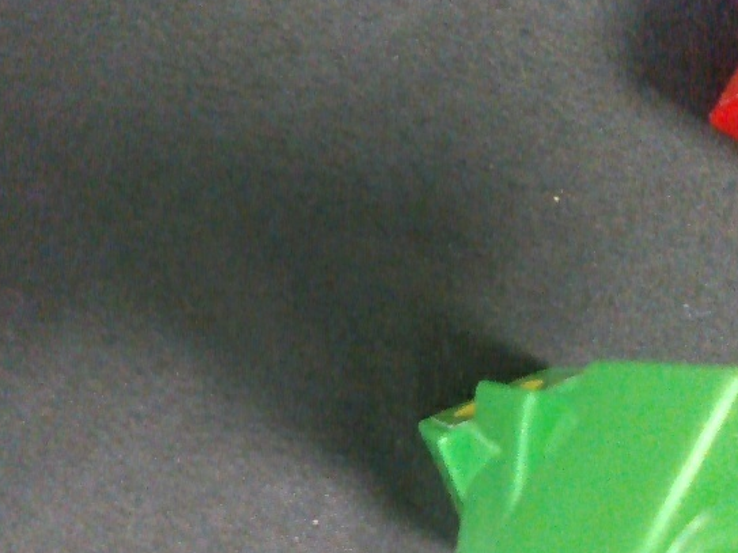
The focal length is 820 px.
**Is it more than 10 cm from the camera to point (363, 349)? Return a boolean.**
True

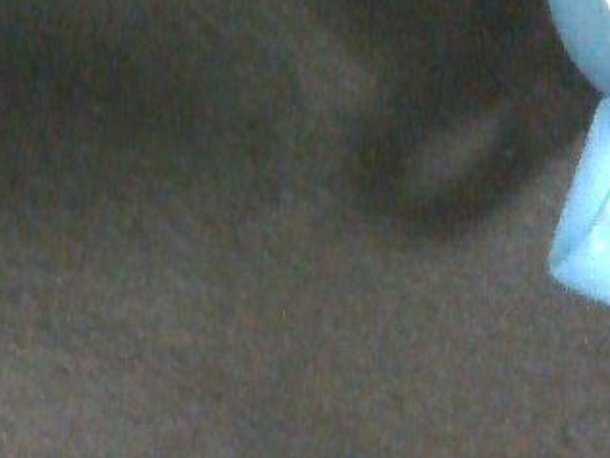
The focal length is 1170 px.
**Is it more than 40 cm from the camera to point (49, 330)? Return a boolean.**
False

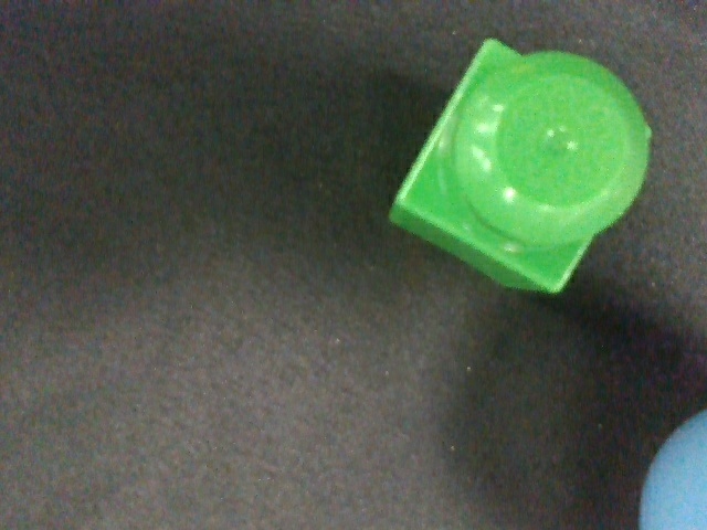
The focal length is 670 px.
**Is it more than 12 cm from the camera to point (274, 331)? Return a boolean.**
True

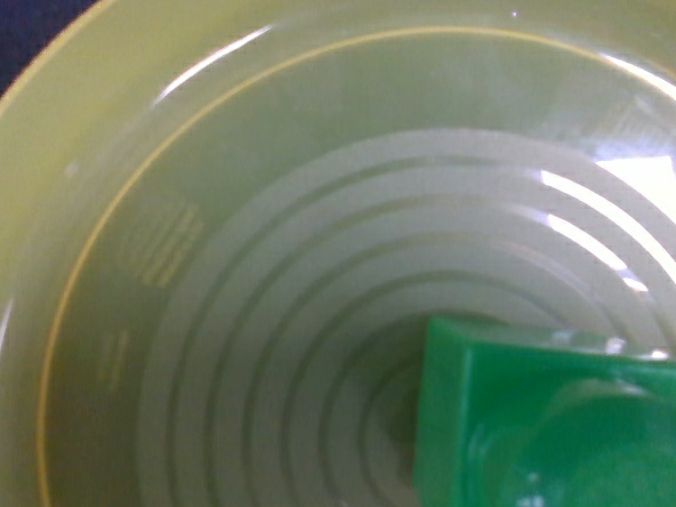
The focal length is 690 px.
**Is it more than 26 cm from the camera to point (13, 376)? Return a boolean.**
False

